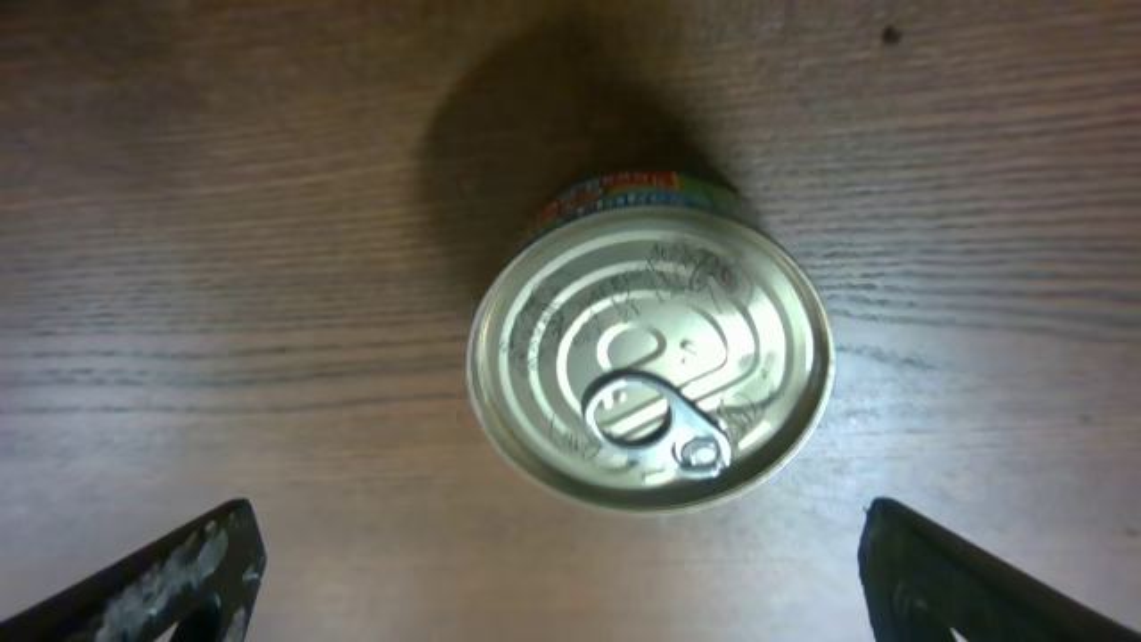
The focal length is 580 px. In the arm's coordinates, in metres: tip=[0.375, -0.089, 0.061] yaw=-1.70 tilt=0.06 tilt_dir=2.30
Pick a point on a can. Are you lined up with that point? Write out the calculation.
Can: at (651, 357)
Spot straight below the gripper: (572, 401)
Offset right in the picture ~ 0.017 m
Offset up in the picture ~ 0.012 m
Picture right, in the arm's axes = (cos(yaw), sin(yaw)) = (cos(-1.70), sin(-1.70)) = (-0.129, -0.992)
Picture up, in the arm's axes = (-sin(yaw), cos(yaw)) = (0.992, -0.129)
Move = offset right * picture right + offset up * picture up = 0.017 * (-0.129, -0.992) + 0.012 * (0.992, -0.129) = (0.010, -0.018) m
New position = tip + move = (0.375, -0.089) + (0.010, -0.018) = (0.385, -0.107) m
Length of the move = sqrt(0.010**2 + (-0.018)**2) = 0.021 m
Lined up (within 0.02 m)? 0.021 >= 0.02, so no
